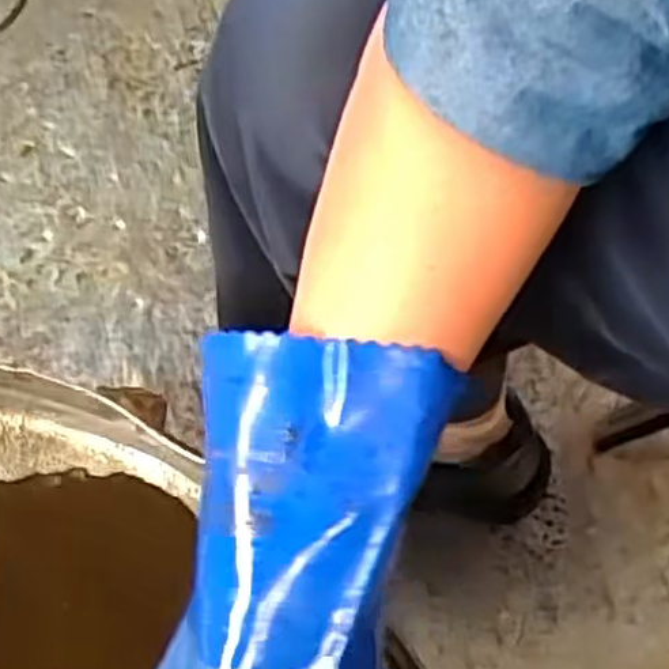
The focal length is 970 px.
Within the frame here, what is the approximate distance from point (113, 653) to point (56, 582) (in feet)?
0.141

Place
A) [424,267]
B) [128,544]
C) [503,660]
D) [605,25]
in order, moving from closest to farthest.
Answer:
[605,25]
[424,267]
[128,544]
[503,660]

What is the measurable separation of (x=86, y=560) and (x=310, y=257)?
20.6cm

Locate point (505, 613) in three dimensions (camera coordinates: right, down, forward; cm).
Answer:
(12.8, 21.0, 72.4)

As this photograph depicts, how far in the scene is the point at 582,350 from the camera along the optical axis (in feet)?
1.402

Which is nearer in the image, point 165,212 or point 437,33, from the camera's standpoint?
point 437,33

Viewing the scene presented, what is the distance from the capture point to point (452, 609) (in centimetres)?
71.9

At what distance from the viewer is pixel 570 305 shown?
1.332 ft

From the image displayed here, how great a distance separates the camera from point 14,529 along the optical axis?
1.465ft

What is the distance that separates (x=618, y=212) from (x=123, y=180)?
0.570 meters

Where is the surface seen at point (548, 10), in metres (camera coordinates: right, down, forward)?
(0.057, -0.087, 0.274)

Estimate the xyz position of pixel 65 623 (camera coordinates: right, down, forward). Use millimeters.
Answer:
(-124, 133, 429)

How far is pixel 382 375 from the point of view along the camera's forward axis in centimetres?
31.0

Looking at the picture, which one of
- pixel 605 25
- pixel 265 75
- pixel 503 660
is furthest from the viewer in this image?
pixel 503 660

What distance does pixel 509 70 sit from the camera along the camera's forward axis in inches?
11.19

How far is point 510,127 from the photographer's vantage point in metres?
0.295

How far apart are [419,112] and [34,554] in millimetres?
276

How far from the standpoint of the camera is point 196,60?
89.5 cm

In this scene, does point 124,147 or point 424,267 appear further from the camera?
point 124,147

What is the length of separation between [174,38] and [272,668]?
0.724m

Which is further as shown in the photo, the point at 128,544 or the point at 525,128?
the point at 128,544

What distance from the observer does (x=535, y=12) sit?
0.276m

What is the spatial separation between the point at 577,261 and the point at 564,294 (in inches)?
0.75
